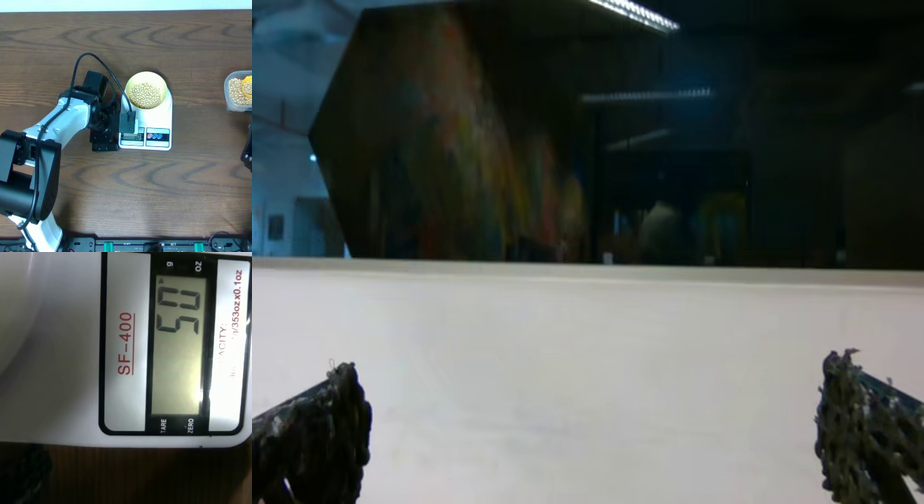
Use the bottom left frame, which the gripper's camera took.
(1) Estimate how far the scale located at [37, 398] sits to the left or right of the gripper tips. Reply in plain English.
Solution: I need to move sideways to line up with the scale located at [37, 398], and the move is 4.5 cm to the left.
